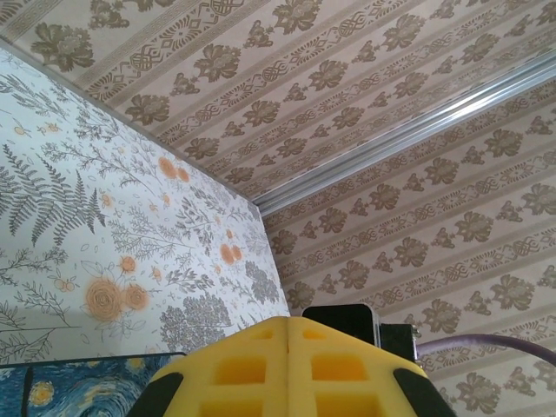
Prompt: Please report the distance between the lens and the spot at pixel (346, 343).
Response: That's 7.4 centimetres.

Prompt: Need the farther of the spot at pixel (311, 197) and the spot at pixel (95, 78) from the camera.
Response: The spot at pixel (311, 197) is deeper.

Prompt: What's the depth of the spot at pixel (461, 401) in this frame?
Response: I'd say 61.9 centimetres.

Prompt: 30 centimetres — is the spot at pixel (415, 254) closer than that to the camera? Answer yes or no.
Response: no

